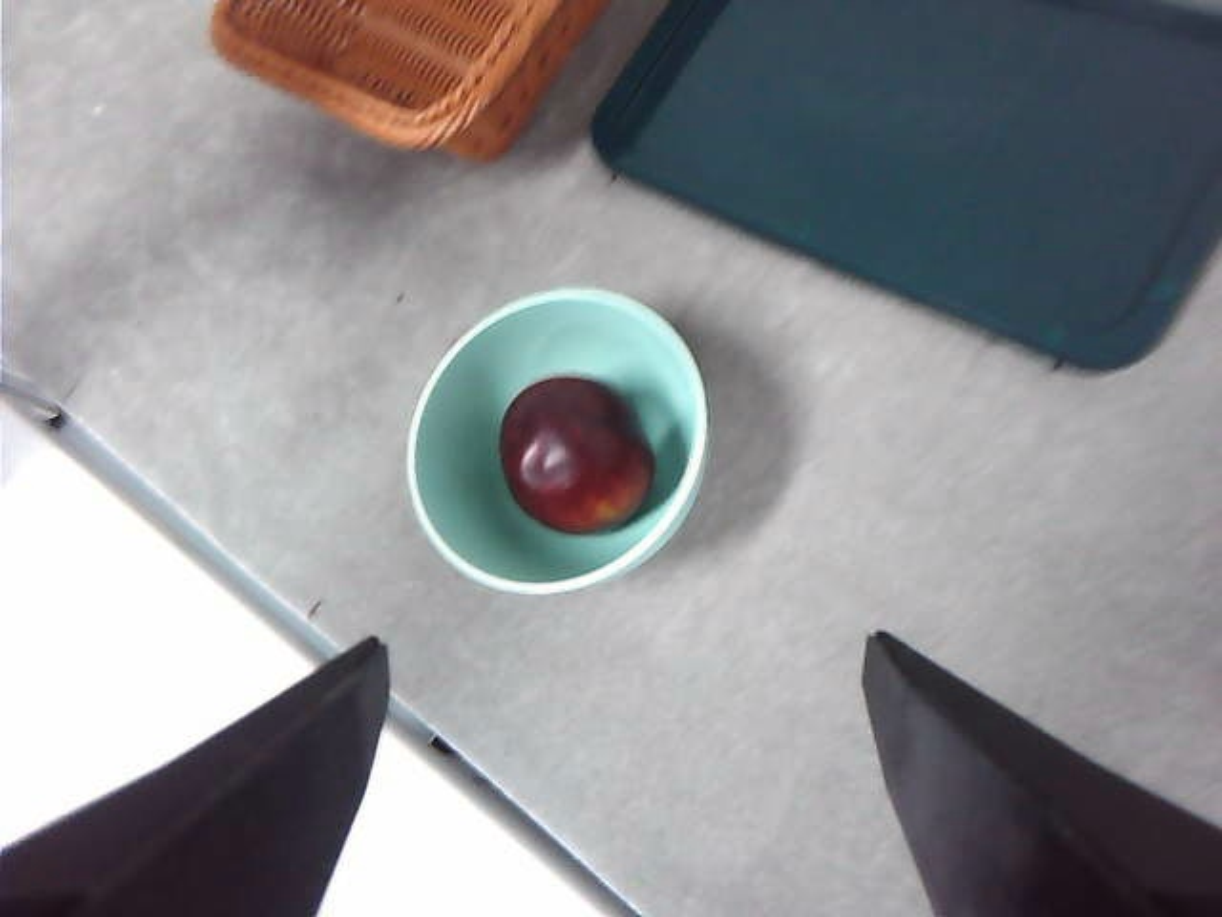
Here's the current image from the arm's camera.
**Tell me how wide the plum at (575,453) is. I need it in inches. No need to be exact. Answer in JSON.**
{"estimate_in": 2}

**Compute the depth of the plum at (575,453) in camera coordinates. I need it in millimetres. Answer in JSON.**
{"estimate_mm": 315}

